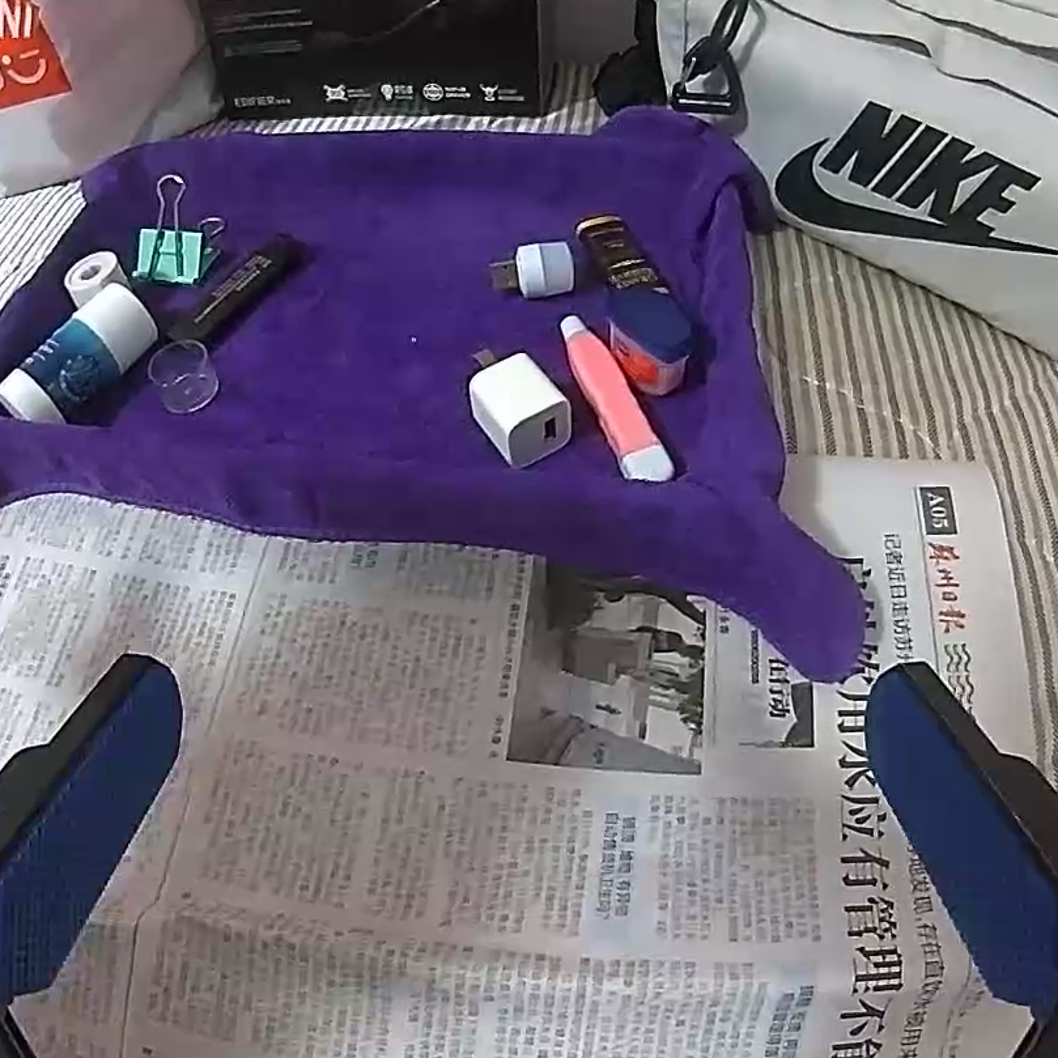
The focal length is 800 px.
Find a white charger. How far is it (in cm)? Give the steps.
Position in the image: (519, 408)
Edge pixels: (488, 363), (552, 454)
Span in pixels = √((552 - 488)² + (454 - 363)²) = 111 px
True span ≈ 4.0 cm
Distance from the camera = focal length · true span / span in pixels = 800 · 4.0 / 111 = 28.8 cm
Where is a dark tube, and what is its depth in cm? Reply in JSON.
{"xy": [621, 255], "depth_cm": 35.2}
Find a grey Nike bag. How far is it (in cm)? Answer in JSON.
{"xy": [1005, 92], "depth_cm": 27.0}
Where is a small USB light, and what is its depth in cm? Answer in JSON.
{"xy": [540, 266], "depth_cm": 33.5}
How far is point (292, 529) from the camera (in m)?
0.278
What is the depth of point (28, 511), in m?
0.294
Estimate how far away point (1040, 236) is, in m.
0.282
